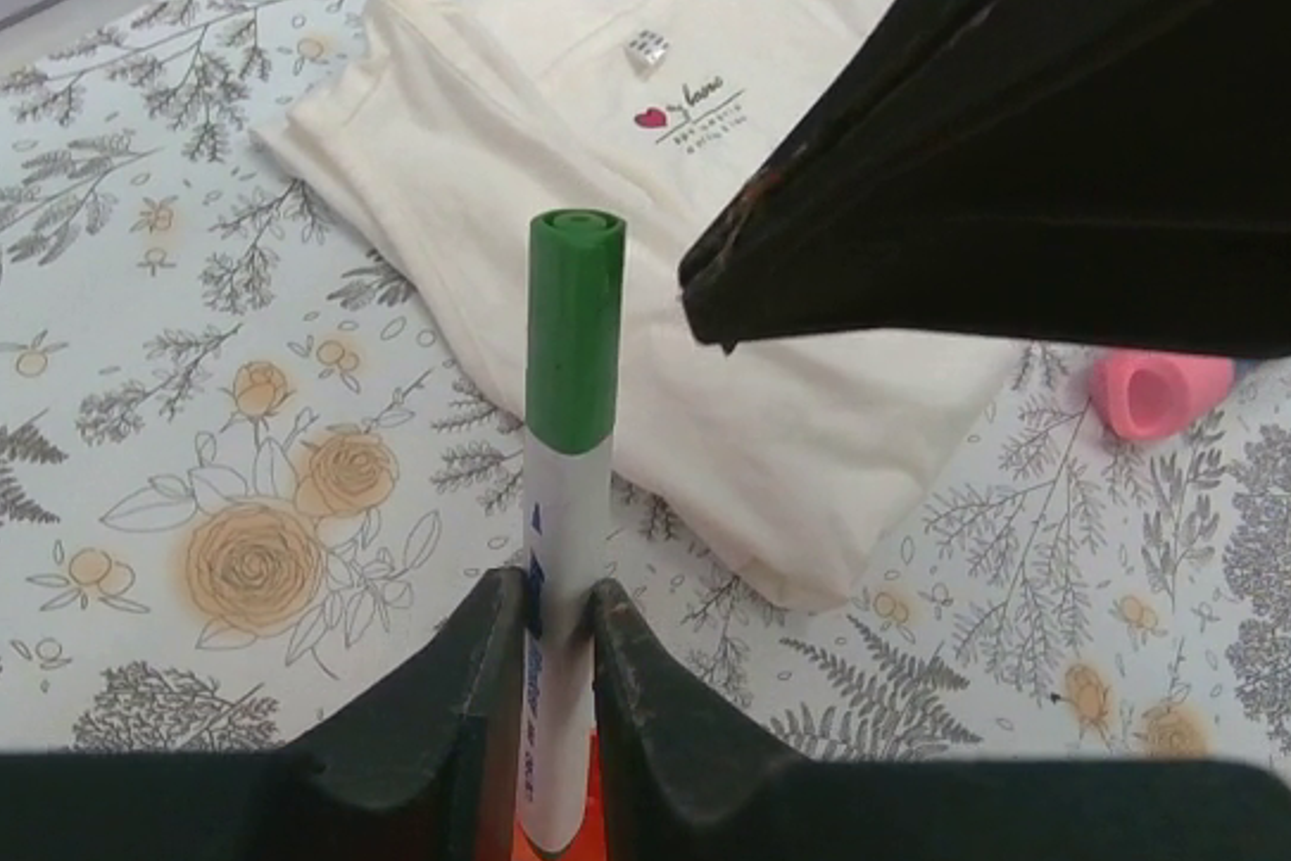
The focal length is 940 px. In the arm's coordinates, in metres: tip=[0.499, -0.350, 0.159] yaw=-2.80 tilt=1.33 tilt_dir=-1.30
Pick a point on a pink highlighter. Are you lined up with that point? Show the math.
Pink highlighter: at (1154, 396)
Going straight down, the gripper lands at: (552, 594)
Gap right in the picture ≈ 0.270 m
Gap up in the picture ≈ 0.141 m
Picture right, in the arm's axes = (cos(yaw), sin(yaw)) = (cos(-2.80), sin(-2.80)) = (-0.942, -0.335)
Picture up, in the arm's axes = (-sin(yaw), cos(yaw)) = (0.335, -0.942)
Move = gap right × picture right + gap up × picture up = 0.270 × (-0.942, -0.335) + 0.141 × (0.335, -0.942) = (-0.207, -0.223) m
Target = tip + move = (0.499, -0.350) + (-0.207, -0.223) = (0.292, -0.573) m
Length of the move = √((-0.207)² + (-0.223)²) = 0.304 m
Lined up (within 0.02 m)? 0.304 ≥ 0.02, so no
